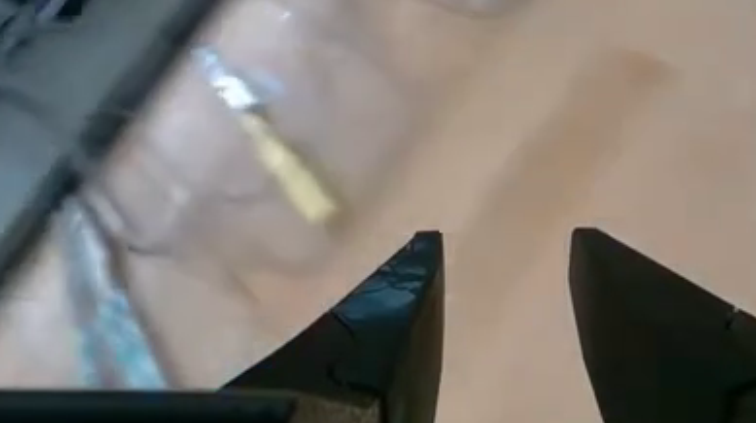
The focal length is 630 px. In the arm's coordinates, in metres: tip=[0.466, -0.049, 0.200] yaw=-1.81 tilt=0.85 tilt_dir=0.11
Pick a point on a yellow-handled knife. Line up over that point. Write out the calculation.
Yellow-handled knife: at (311, 196)
Where the gripper would land: (637, 376)
Offset right in the picture: about -0.187 m
Offset up in the picture: about 0.117 m
Picture right, in the arm's axes = (cos(yaw), sin(yaw)) = (cos(-1.81), sin(-1.81)) = (-0.237, -0.972)
Picture up, in the arm's axes = (-sin(yaw), cos(yaw)) = (0.972, -0.237)
Move = offset right * picture right + offset up * picture up = -0.187 * (-0.237, -0.972) + 0.117 * (0.972, -0.237) = (0.158, 0.154) m
Goal = tip + move = (0.466, -0.049) + (0.158, 0.154) = (0.624, 0.105) m
Distance to move = sqrt(0.158^2 + 0.154^2) = 0.221 m
Lined up before moving (within 0.02 m)? 0.221 >= 0.02, so no
